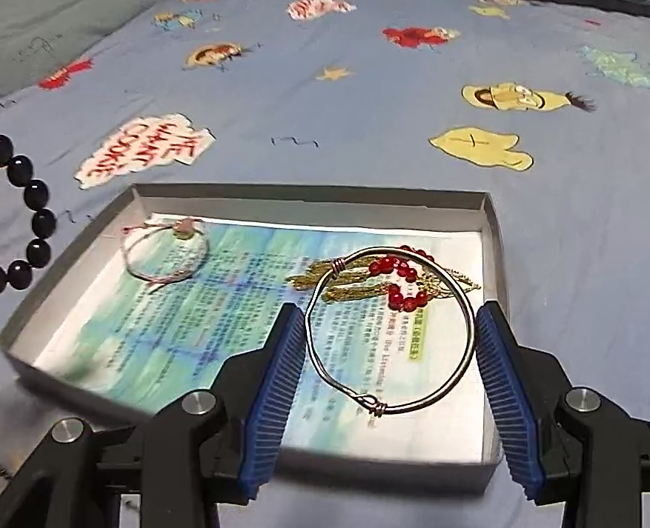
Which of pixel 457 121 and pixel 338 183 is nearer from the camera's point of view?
pixel 338 183

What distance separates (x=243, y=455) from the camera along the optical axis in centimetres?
7.7

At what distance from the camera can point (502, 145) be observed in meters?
0.396

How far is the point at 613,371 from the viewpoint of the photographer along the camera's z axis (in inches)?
8.33

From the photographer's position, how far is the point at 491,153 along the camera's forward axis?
386 millimetres

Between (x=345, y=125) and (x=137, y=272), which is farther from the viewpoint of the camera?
(x=345, y=125)

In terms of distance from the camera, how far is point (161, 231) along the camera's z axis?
36.4 cm

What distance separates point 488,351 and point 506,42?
0.689 meters

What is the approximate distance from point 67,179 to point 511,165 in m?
0.459

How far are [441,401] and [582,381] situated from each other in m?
0.078

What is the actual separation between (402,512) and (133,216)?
0.311 meters

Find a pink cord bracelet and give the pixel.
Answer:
[167, 249]

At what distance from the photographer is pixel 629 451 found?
59 mm

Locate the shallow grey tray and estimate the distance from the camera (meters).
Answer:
[319, 198], 0.327 meters

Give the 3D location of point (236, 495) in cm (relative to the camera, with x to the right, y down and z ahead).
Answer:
(-1.7, 4.1, 7.3)

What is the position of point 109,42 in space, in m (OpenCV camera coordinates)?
(-0.468, -0.438, 0.795)

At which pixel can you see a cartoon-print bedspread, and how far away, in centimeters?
[578, 179], 34.2 centimeters

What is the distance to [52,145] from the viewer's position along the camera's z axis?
0.510m

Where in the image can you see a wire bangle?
[393, 331]

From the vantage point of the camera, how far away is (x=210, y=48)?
721 millimetres

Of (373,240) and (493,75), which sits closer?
(373,240)
